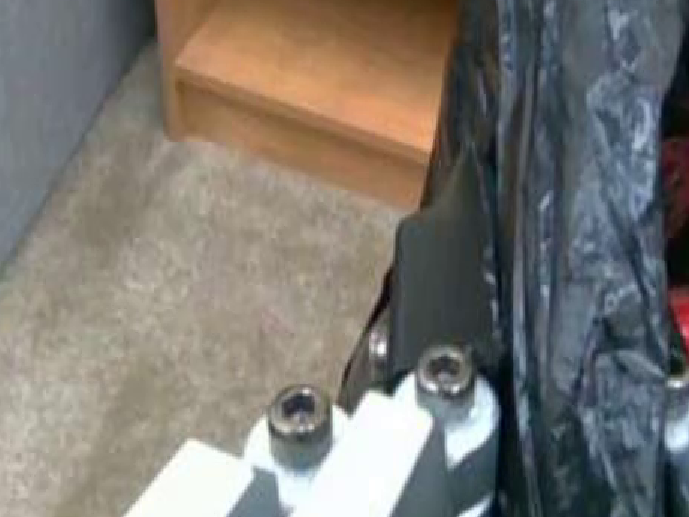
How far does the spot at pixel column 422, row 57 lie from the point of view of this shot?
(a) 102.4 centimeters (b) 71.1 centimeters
(b) 71.1 centimeters
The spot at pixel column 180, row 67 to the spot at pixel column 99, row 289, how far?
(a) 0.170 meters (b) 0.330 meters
(a) 0.170 meters
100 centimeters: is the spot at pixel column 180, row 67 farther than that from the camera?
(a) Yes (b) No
(b) No
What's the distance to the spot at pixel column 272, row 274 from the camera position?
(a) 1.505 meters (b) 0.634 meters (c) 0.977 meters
(b) 0.634 meters
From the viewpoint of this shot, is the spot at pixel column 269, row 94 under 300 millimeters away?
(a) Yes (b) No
(b) No
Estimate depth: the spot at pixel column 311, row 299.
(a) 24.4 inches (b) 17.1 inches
(a) 24.4 inches
